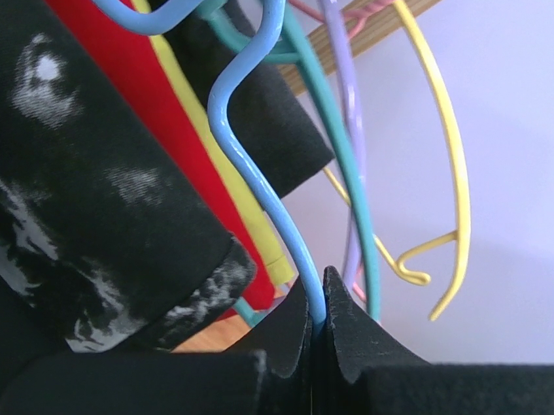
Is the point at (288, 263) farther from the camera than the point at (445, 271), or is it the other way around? The point at (445, 271).
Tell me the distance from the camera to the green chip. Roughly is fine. No green chip in view.
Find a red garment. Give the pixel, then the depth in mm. (155, 100), 229 mm
